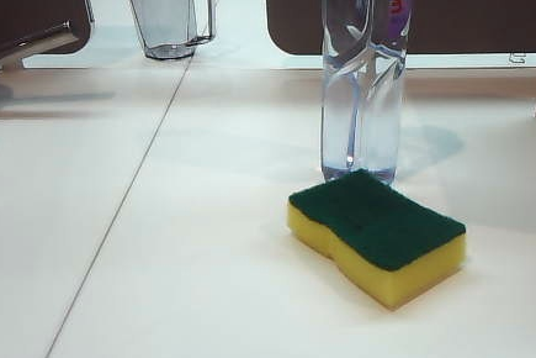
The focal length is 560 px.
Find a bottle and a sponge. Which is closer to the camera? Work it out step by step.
Bottle: at (364, 37), depth ≈ 38.4 cm
Sponge: at (378, 235), depth ≈ 34.6 cm
Compare the depths: 34.6 < 38.4
Answer: sponge
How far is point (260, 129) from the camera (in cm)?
54.4
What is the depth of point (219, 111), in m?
0.58
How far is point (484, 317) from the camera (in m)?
0.33
